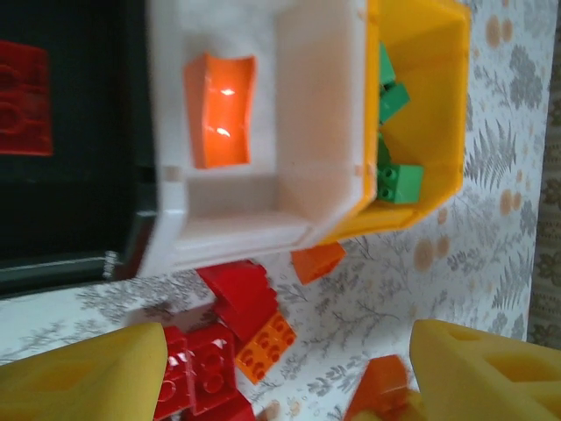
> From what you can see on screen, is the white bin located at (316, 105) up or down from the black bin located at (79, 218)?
up
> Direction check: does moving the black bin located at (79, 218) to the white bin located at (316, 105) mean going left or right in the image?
right
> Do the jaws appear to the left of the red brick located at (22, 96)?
no
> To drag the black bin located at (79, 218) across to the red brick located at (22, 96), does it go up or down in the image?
up
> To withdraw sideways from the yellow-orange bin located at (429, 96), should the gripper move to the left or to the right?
left
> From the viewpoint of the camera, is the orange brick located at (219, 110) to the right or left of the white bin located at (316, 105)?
left
